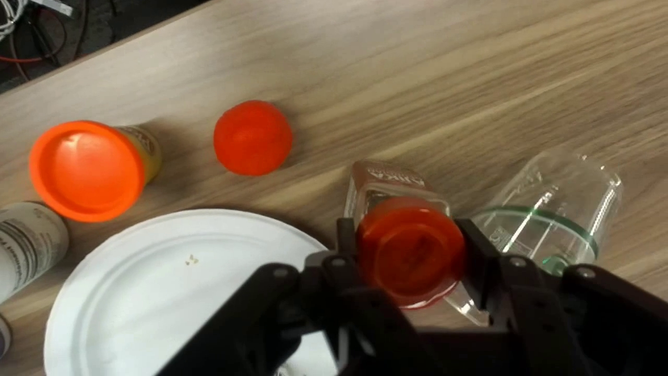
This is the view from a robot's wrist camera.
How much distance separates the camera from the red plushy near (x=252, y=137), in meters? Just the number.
0.199
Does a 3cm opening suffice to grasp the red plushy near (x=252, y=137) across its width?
no
